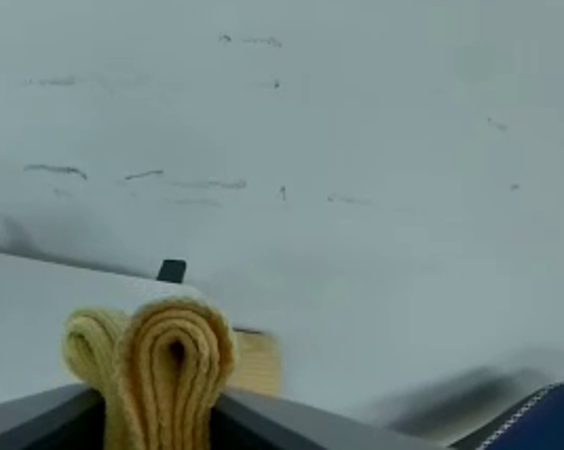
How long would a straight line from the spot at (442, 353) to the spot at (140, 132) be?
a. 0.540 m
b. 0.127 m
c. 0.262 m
a.
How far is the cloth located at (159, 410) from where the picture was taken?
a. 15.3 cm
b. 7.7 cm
b.
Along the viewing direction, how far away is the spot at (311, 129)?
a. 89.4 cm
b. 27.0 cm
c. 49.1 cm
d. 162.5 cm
b.
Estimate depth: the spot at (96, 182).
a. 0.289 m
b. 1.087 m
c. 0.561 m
a.
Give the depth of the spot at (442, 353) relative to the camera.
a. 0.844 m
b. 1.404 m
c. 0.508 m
c.
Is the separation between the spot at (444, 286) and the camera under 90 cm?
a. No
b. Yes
b.
